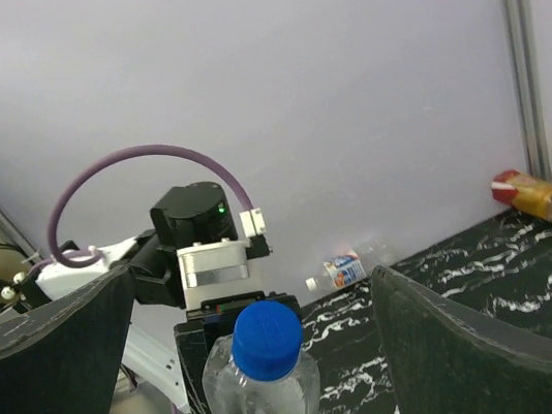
How far off is the surface at 117,318 from the surface at 499,39?
A. 881 mm B. 481 mm
Answer: A. 881 mm
Identify the one closer to the camera: the surface at 204,216 or the surface at 267,54.
A. the surface at 267,54 B. the surface at 204,216
Answer: B. the surface at 204,216
Estimate the real-world distance between the surface at 204,216 and the surface at 267,54.
A. 493 mm B. 272 mm C. 892 mm D. 150 mm
Answer: A. 493 mm
How far would I have to move to get from the surface at 177,199 to the surface at 56,138 in a straight line?
A. 505 mm B. 947 mm
Answer: A. 505 mm
Tell me the distance between the camera and the surface at 177,199.
A. 167 mm B. 354 mm
Answer: B. 354 mm
How far does the camera sit from the surface at 56,138?
A. 728 mm B. 1502 mm
Answer: A. 728 mm
